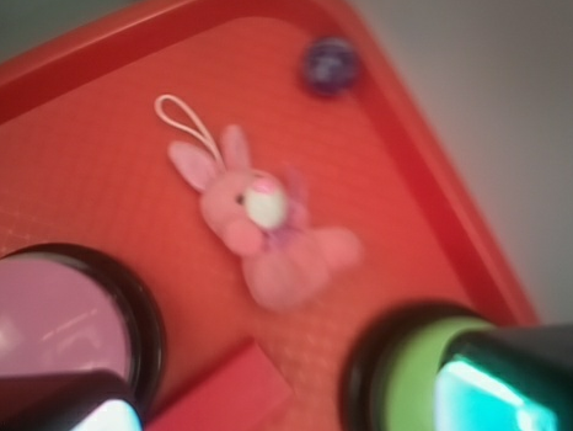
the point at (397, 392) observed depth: 14.4 centimetres
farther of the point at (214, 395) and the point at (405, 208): the point at (405, 208)
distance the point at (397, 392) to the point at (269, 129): 12.6 centimetres
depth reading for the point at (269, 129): 19.3 centimetres
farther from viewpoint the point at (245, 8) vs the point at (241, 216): the point at (245, 8)
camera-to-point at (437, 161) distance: 18.6 centimetres
